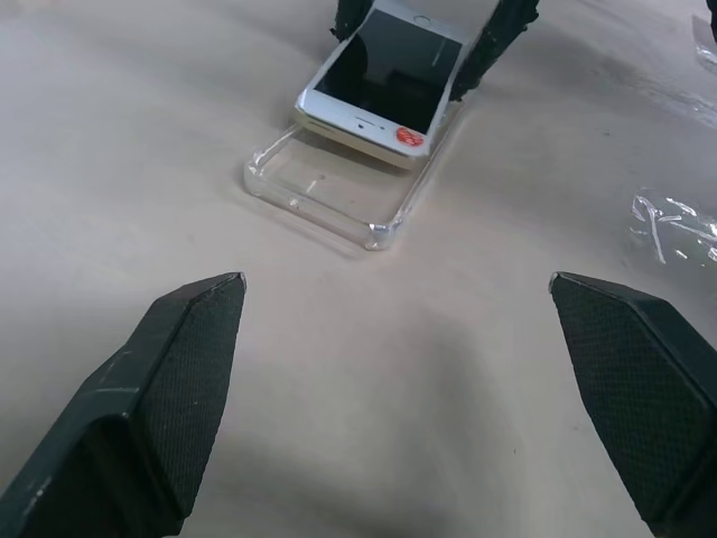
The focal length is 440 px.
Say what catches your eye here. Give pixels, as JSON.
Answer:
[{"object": "clear plastic phone case", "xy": [335, 197]}]

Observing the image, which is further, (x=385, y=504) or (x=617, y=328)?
(x=385, y=504)

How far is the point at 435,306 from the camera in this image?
0.137 meters

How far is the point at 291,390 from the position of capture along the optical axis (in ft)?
0.363

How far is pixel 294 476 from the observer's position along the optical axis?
0.098m

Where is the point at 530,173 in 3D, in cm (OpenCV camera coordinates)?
(7.6, -4.3, 19.5)

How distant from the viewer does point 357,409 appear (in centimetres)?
11.2

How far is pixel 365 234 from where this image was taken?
0.151 meters

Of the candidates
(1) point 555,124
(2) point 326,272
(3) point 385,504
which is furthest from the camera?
(1) point 555,124

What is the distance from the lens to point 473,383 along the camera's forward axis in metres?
0.122

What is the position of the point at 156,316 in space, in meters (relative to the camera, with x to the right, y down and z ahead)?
(-0.033, 0.007, 0.071)

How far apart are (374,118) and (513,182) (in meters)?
0.066

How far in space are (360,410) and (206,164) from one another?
10.0cm

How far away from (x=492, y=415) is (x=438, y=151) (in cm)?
11.7

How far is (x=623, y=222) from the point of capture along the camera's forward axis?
18.5 centimetres

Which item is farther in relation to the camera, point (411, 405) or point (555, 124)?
point (555, 124)

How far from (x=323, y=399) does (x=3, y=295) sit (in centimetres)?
8.3

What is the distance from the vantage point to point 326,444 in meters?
0.105
